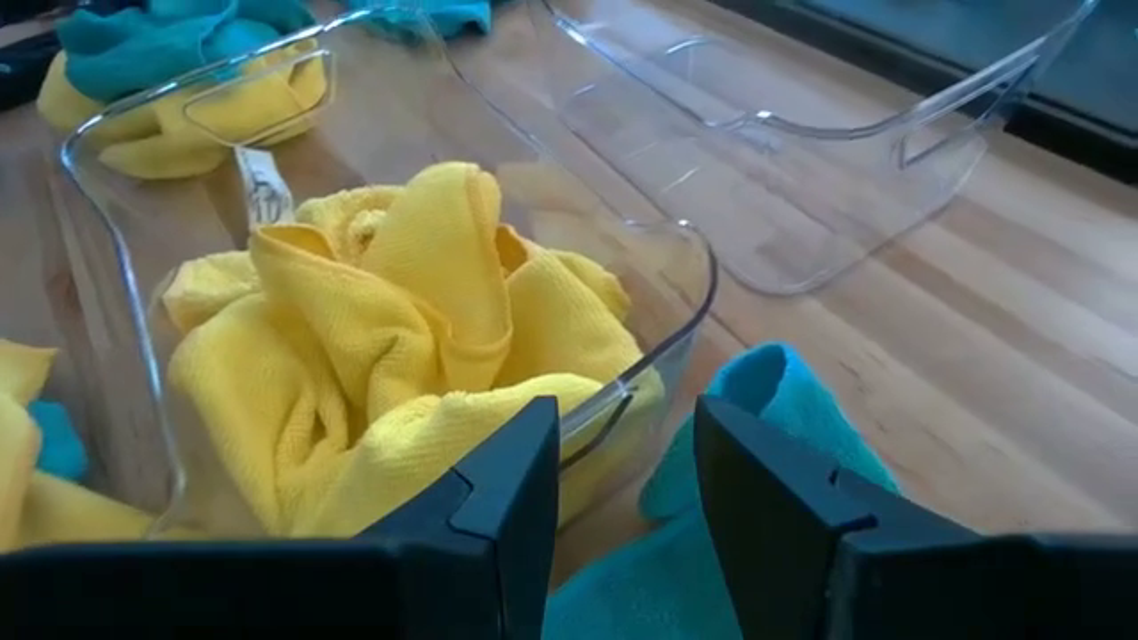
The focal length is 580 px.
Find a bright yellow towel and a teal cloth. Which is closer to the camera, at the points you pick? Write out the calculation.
Bright yellow towel: at (393, 320), depth ≈ 22.3 cm
Teal cloth: at (132, 47), depth ≈ 37.5 cm
Comparison: 22.3 < 37.5
Answer: bright yellow towel
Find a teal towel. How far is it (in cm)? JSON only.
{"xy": [61, 461], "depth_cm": 25.5}
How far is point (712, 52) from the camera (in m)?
0.439
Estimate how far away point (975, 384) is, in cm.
26.0
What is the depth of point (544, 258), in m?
0.245
